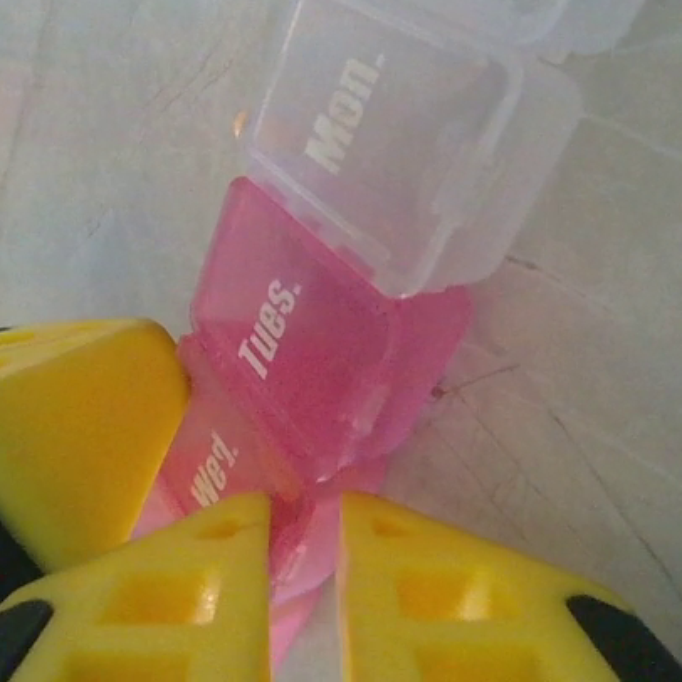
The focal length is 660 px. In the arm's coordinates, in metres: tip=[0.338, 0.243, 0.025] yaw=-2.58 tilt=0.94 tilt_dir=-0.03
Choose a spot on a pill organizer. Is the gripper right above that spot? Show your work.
Pill organizer: at (303, 321)
Spot straight below the gripper: (309, 528)
Offset right in the picture ≈ -0.002 m
Offset up in the picture ≈ 0.029 m
Picture right, in the arm's axes = (cos(yaw), sin(yaw)) = (cos(-2.58), sin(-2.58)) = (-0.846, -0.533)
Picture up, in the arm's axes = (-sin(yaw), cos(yaw)) = (0.533, -0.846)
Move = offset right × picture right + offset up × picture up = -0.002 × (-0.846, -0.533) + 0.029 × (0.533, -0.846) = (0.017, -0.023) m
New position = tip + move = (0.338, 0.243) + (0.017, -0.023) = (0.355, 0.220) m
Length of the move = √(0.017² + (-0.023)²) = 0.029 m
Lined up (within 0.02 m)? 0.029 ≥ 0.02, so no
